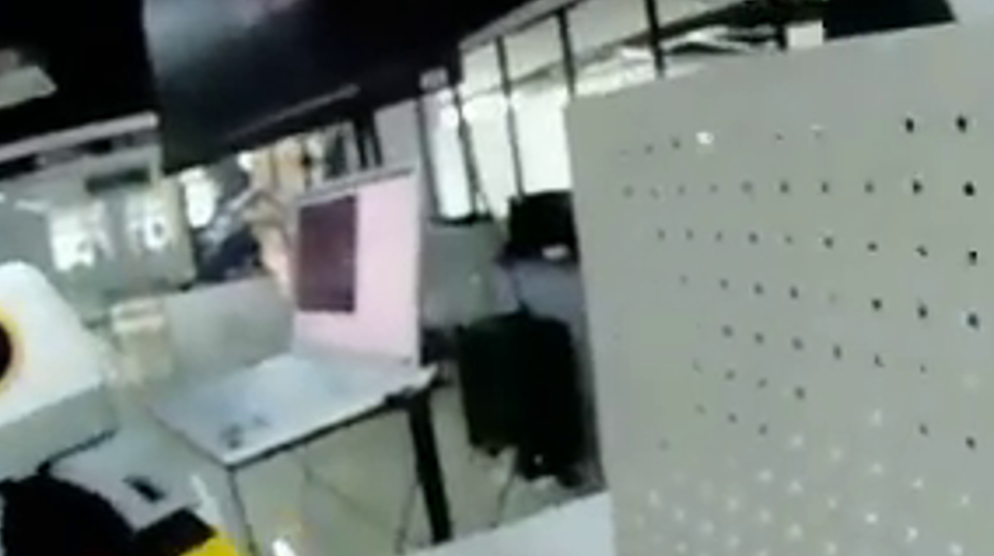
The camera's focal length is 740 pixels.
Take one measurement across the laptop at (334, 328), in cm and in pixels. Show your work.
Physical size ≈ 33.8 cm
Endpoints: (240, 459), (419, 213)
Apparent size = sqrt((419 - 240)^2 + (459 - 213)^2) = 304 px
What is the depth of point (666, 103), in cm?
37.5
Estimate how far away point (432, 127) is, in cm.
632.5
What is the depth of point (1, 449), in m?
0.19
